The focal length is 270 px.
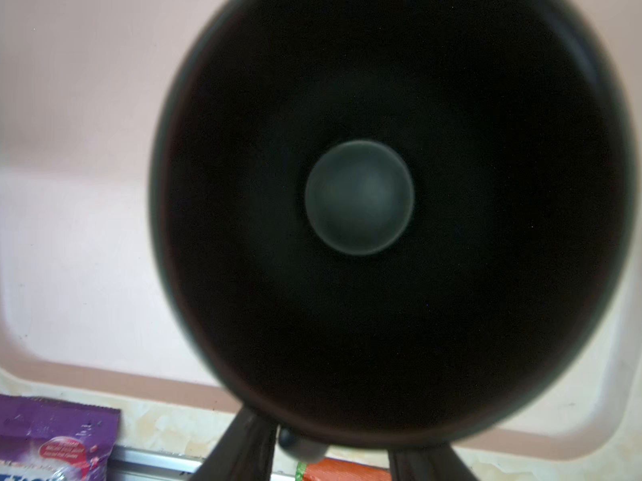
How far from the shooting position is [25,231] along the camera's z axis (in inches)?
6.77

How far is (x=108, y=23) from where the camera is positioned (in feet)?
0.48

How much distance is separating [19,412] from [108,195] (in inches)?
6.00

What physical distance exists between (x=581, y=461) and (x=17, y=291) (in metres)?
0.37

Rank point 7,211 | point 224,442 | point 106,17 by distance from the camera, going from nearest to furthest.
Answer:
point 224,442 < point 106,17 < point 7,211

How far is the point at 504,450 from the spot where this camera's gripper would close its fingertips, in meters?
0.14

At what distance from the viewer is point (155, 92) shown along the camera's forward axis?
0.497 feet

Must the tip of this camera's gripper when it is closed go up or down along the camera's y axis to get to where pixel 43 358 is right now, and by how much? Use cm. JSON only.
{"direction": "down", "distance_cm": 2.6}

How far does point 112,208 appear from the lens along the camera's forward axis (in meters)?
0.17

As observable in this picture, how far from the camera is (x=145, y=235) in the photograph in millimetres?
165

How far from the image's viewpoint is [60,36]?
151 mm

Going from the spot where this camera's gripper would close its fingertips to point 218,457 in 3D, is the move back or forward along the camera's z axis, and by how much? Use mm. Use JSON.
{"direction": "back", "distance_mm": 33}

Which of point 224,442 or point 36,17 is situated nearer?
point 224,442

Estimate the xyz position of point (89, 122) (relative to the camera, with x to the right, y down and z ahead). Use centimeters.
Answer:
(-13.4, -6.4, 15.8)

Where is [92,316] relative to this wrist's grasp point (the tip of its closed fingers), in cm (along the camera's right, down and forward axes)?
(-15.0, -0.3, 8.1)

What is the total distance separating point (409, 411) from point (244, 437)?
0.04m

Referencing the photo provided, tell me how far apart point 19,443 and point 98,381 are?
5.6 centimetres

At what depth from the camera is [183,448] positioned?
0.19 meters

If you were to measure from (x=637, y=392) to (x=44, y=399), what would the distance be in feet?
1.23

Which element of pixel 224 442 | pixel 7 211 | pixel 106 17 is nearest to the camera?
pixel 224 442

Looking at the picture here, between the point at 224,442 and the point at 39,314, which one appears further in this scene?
the point at 39,314

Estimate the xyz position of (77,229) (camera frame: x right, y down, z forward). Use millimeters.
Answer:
(-149, -6, 169)

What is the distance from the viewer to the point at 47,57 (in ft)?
0.50

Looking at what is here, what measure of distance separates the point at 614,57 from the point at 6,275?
36.8 centimetres

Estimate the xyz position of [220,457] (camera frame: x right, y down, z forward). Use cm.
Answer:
(-2.3, 4.6, 6.3)

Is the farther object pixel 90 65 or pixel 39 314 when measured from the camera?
pixel 39 314

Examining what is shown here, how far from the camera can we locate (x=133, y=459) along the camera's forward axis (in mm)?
196
